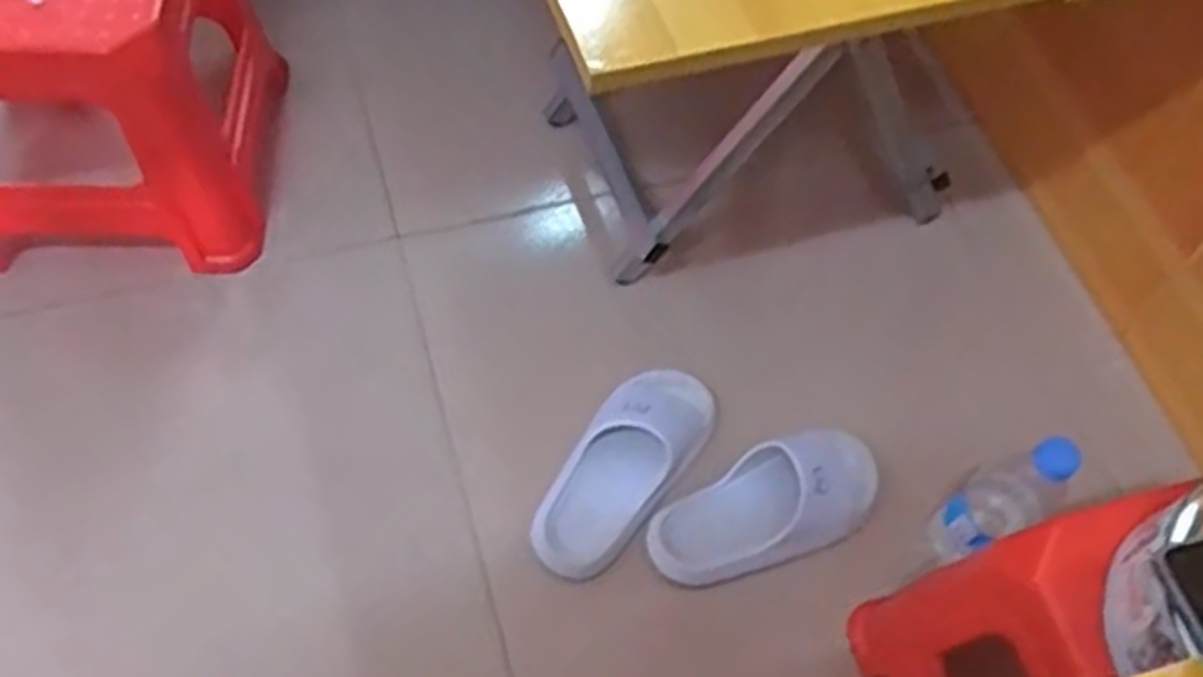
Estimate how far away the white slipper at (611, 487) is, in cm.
96.2
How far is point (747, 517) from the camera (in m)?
0.929
